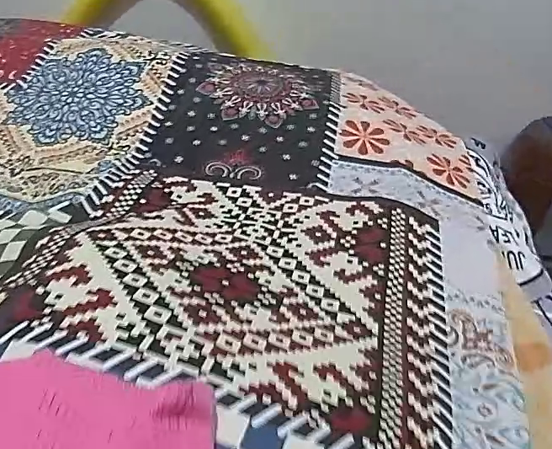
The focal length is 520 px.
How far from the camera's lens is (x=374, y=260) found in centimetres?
31.6

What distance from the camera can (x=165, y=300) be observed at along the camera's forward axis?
0.229 metres

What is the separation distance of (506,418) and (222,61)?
394mm

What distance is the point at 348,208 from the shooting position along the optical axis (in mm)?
363

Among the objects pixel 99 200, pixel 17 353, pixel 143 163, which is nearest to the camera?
pixel 17 353

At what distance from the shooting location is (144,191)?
0.360m

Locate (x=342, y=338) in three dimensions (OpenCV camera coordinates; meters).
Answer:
(0.034, 0.054, 0.252)

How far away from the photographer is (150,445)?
0.158m

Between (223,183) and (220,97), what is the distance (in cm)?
10.5

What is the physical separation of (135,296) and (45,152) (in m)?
0.230

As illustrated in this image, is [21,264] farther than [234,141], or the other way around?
[234,141]

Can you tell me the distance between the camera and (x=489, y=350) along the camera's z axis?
0.261 meters

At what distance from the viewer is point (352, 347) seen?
245mm

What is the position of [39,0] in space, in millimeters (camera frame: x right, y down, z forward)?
(-538, -607, 1152)

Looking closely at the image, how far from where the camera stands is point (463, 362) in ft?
0.825

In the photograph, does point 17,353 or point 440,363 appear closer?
point 17,353

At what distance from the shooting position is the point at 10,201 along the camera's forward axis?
13.31 inches

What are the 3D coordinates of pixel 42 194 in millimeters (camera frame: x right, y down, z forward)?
(-164, -26, 345)

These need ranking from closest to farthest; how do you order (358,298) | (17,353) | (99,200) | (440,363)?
(17,353)
(440,363)
(358,298)
(99,200)

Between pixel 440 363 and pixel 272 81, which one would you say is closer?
pixel 440 363

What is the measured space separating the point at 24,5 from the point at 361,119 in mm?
1102

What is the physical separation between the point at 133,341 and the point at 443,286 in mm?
195

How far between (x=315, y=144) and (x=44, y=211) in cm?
21.6
